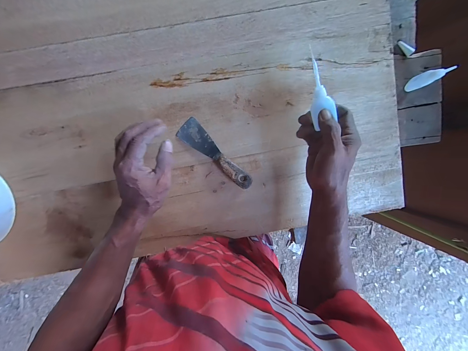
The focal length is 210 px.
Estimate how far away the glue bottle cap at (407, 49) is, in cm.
42.6
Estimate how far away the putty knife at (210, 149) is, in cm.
39.0
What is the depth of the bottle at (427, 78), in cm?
39.4
